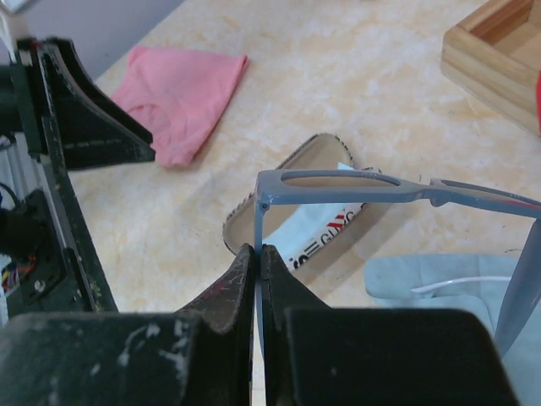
> Please compare the spot at x=467, y=172 and the spot at x=37, y=55 and say which is nearer to the camera. Reply in plain English.
The closer one is the spot at x=37, y=55.
> quick check: the spot at x=22, y=152 or the spot at x=171, y=268 closer to cam? Reply in plain English.
The spot at x=171, y=268 sits closer.
> So how far away from us is the spot at x=396, y=160 in this picture? Use millimetres. Reply in plain English.
Estimated at 348 mm.
> Is the spot at x=421, y=335 nearer to the point the photo was taken from than the spot at x=271, y=118? (Y/N)
Y
